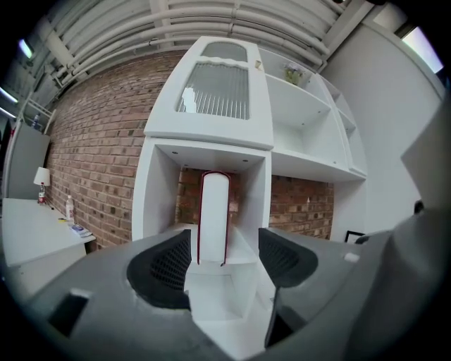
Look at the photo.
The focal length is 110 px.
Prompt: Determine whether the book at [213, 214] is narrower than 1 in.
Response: No.

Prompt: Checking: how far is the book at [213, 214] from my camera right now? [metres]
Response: It's roughly 0.175 m from the lens.

